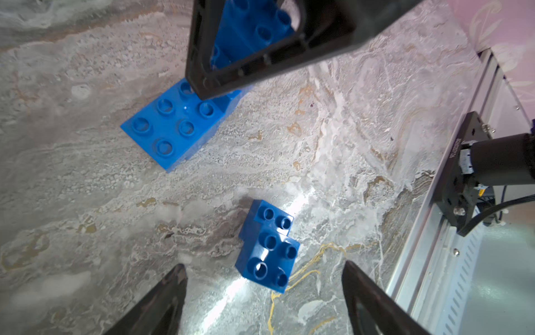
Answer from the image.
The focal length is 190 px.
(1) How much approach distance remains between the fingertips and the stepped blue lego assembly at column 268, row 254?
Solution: Approximately 23mm
